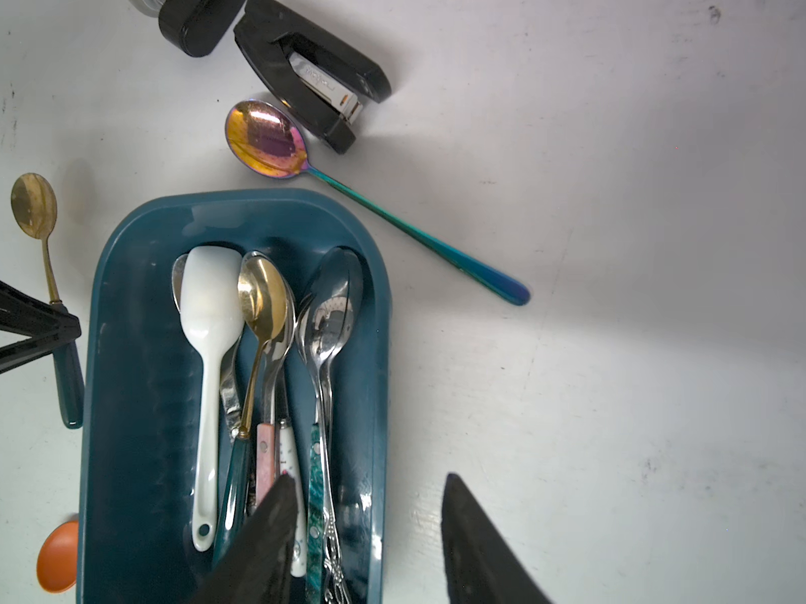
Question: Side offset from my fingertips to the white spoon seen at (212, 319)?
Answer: 91 mm left

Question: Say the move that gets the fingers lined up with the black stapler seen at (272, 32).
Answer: 52 mm left, 131 mm up

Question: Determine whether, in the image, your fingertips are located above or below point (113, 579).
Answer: above

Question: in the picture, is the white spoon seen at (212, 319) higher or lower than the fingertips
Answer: higher

